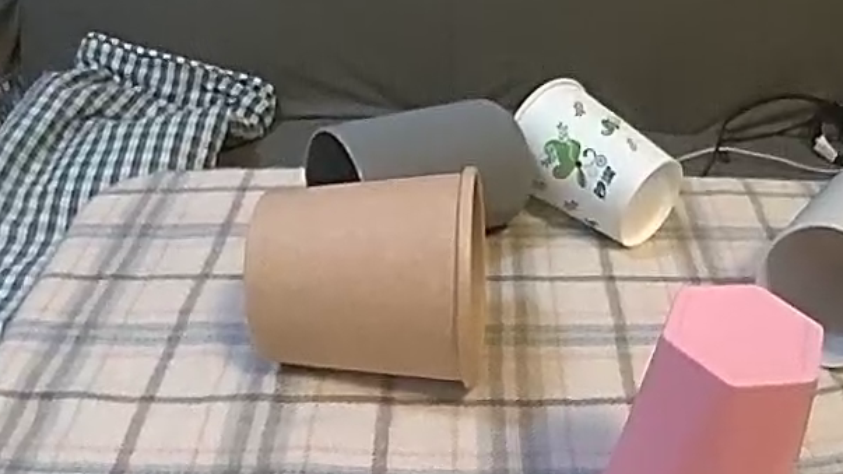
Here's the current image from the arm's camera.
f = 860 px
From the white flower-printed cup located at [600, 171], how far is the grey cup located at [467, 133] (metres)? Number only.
0.071
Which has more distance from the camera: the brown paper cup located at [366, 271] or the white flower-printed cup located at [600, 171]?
white flower-printed cup
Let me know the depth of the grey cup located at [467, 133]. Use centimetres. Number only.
42.4
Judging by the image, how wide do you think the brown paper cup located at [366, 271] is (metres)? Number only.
0.092
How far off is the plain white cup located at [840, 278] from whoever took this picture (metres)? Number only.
0.369
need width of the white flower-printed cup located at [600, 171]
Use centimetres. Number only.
5.8
